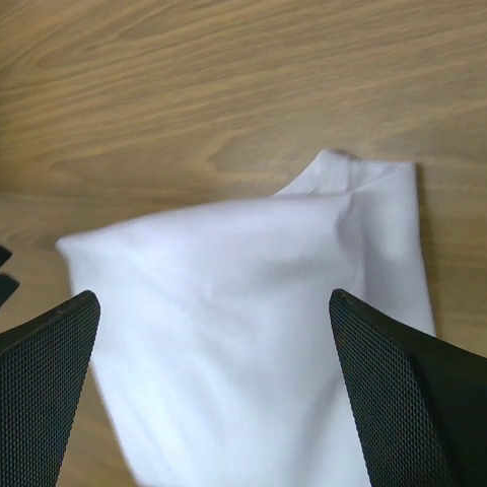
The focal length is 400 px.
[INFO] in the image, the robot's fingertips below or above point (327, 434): Above.
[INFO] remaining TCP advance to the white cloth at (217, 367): 1.9 centimeters.
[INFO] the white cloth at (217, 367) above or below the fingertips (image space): Below.
